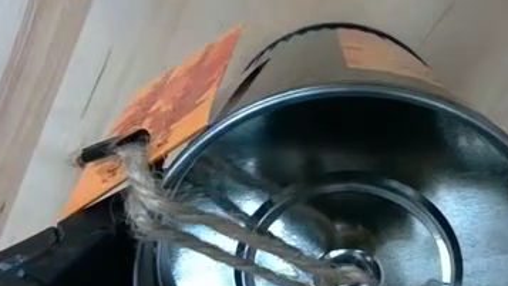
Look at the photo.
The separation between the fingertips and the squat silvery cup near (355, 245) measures 31 mm.
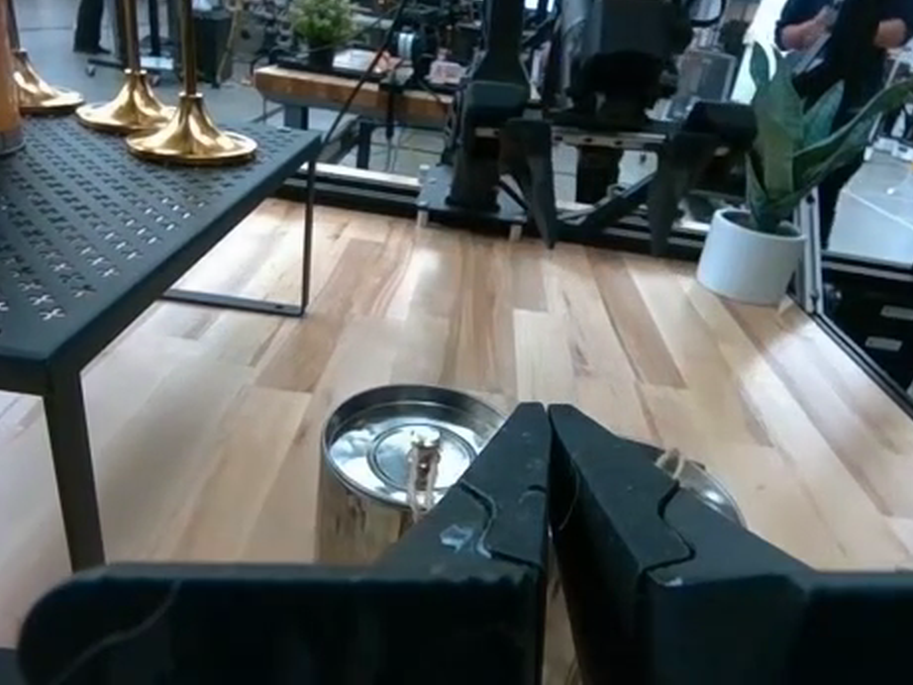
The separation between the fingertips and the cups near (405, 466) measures 128 mm.
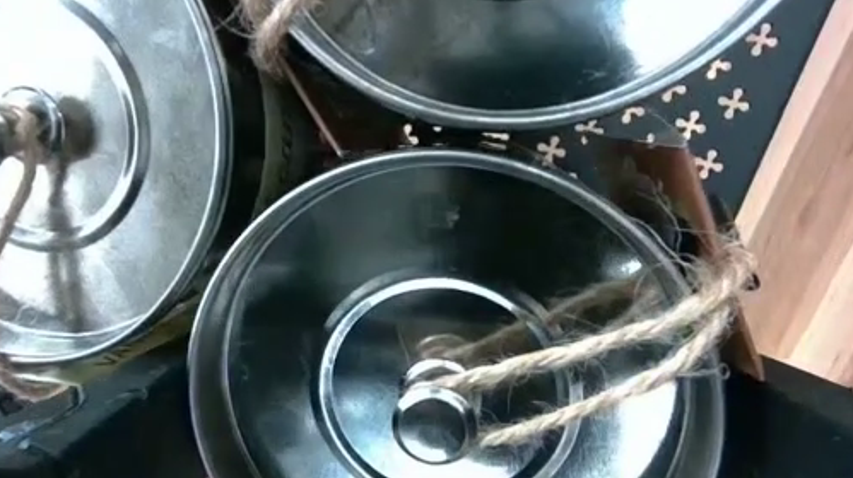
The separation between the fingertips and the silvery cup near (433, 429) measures 30 mm.
